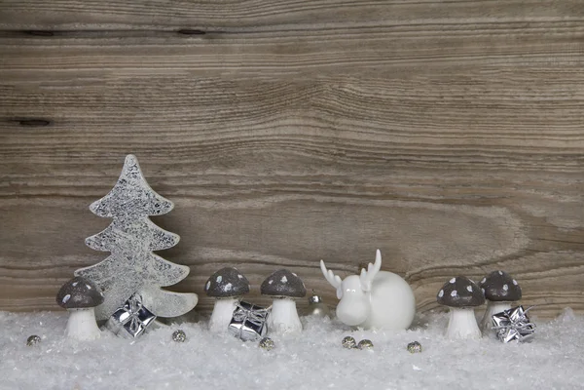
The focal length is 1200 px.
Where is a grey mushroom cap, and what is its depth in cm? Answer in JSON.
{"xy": [460, 293], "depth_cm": 104.1}
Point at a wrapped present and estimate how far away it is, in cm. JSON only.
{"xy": [130, 318], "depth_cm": 107.2}
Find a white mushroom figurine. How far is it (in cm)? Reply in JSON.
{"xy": [283, 301], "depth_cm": 108.6}
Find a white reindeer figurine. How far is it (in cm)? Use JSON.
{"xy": [373, 297], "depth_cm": 106.7}
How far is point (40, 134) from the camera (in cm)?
119.1
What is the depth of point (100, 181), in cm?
118.6
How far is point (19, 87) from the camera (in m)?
1.192
